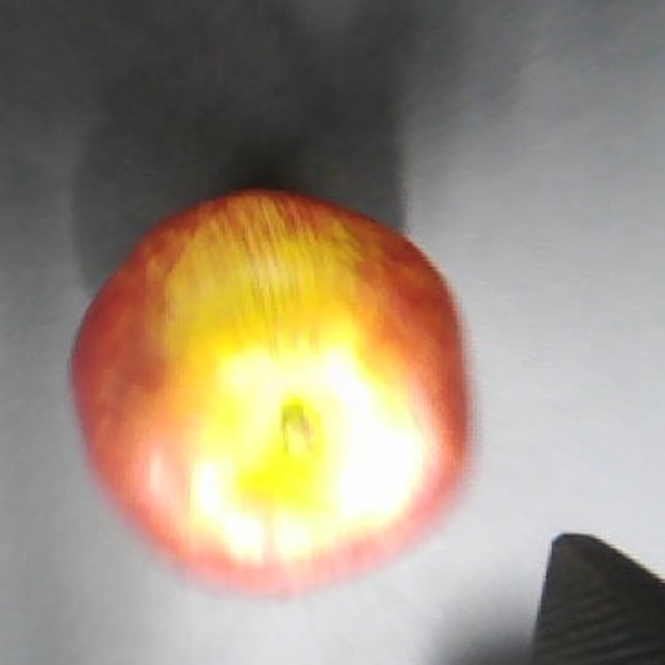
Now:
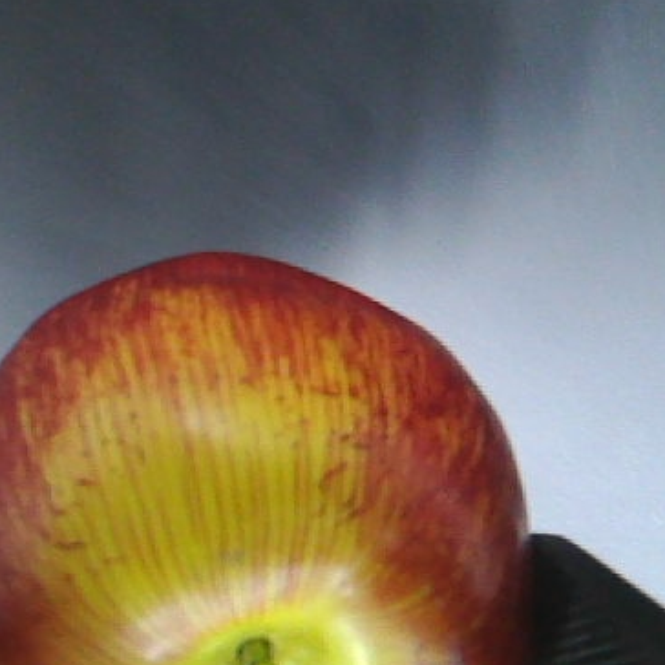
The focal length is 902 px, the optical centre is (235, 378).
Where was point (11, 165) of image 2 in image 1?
out of view
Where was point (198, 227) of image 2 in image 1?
[68, 131]
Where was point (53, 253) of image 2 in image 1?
out of view
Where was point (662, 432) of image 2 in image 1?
[580, 326]
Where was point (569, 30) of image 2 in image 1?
out of view
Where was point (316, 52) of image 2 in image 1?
out of view
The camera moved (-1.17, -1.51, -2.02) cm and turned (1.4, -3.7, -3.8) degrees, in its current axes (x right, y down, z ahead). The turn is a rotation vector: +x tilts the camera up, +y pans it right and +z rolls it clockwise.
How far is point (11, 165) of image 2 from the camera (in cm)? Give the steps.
Same point in image 1: out of view, so can't triangulate
Depth ≈ 23.2 cm
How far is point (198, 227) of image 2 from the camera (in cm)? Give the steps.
Same point in image 1: (68, 131)
Lens distortion: small
Corrected for the turn = (68, 131) rotated by (-1.4, 3.7, 3.8) degrees = (144, 148)
Shift in y = 148 - 227 = -79 px
Pixels from centre = 148 - 378 = -230 px
Depth = (focal length × move down - pixels from centre × move ahead) / shift = (902 × (-1.51) - (-230) × (-2.02)) / (-79) = (-1362.02 - 464.6) / (-79) = -1826.62 / (-79) = 23.1 cm
